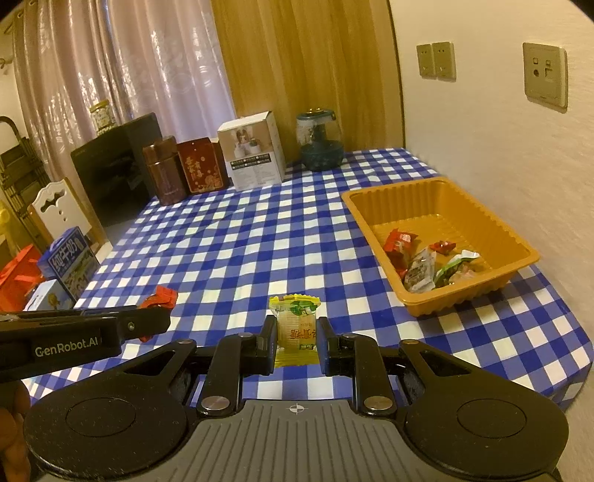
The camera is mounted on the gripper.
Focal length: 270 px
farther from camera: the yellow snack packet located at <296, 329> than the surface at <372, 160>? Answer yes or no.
No

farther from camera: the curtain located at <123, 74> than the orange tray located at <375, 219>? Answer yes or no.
Yes

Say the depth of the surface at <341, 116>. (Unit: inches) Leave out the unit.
29.7

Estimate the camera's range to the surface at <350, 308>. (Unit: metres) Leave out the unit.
0.349

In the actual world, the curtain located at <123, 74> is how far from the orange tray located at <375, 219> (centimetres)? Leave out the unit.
179.3

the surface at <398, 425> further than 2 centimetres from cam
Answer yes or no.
Yes

